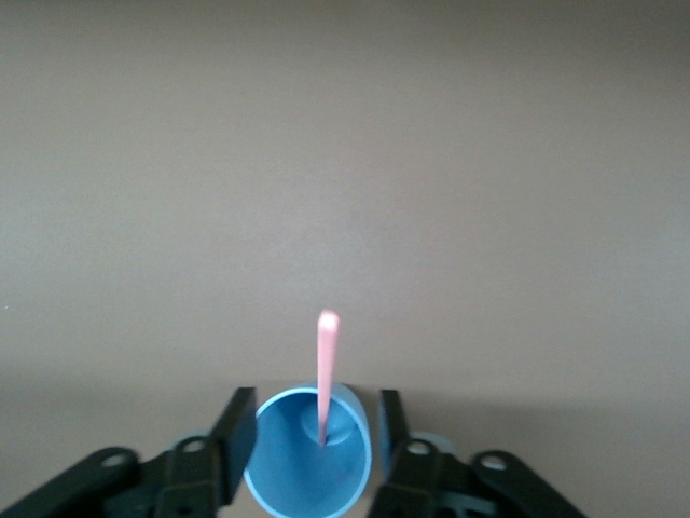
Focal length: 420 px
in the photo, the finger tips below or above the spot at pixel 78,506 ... above
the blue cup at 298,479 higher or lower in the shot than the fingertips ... lower
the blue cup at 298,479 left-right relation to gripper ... left
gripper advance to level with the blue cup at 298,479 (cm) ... 10.7
